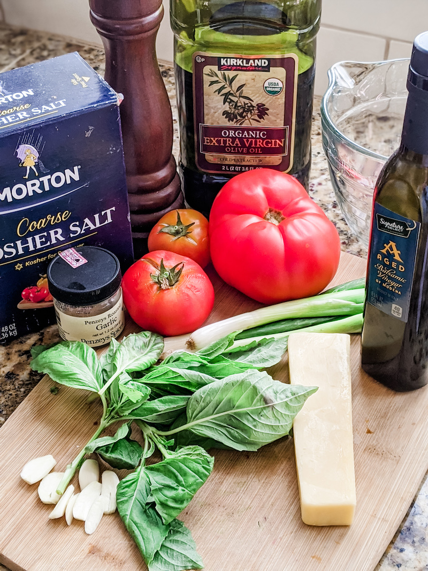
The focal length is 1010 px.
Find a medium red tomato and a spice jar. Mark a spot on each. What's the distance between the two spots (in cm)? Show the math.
Medium red tomato: at (272, 238), depth ~ 66.7 cm
Spice jar: at (87, 295), depth ~ 63.0 cm
Gap across the image ~ 12.3 cm
Depth gap = 66.7 - 63.0 = 3.7 cm
Distance = sqrt(gap across the image**2 + depth gap**2) = sqrt(12.3**2 + 3.7**2) = 12.8 cm
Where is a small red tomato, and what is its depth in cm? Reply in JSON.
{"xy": [168, 293], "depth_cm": 65.7}
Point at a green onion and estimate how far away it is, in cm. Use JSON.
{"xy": [272, 315], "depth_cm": 67.7}
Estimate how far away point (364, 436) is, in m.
0.614
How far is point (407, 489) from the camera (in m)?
0.587
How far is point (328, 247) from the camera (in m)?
0.674
